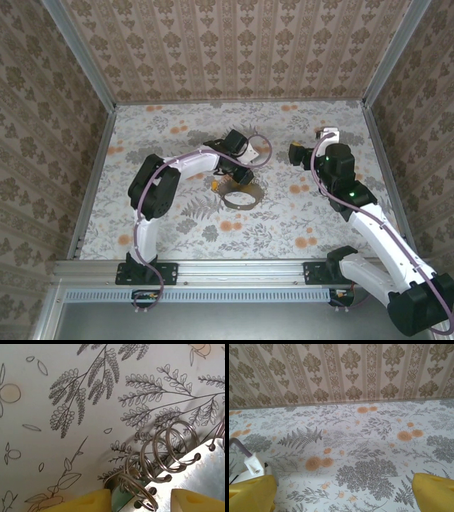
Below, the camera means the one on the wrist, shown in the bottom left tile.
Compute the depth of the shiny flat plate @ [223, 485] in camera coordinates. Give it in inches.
4.9 in.

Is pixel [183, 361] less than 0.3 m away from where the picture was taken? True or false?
True.

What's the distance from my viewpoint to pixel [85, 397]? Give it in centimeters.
11.4 cm.

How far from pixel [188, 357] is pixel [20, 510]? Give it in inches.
4.5 in.

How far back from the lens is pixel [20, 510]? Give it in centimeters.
11.4 cm.

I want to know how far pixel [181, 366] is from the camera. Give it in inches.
4.7 in.

